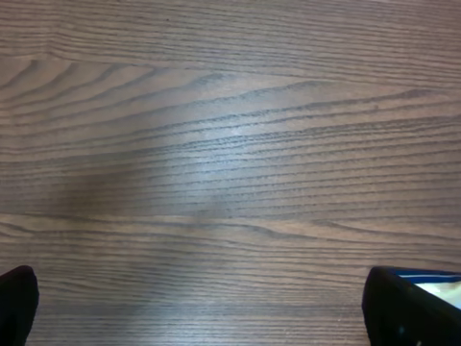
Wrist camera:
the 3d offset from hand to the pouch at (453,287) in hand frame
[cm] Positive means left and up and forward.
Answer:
[-23.7, -14.5, +13.7]
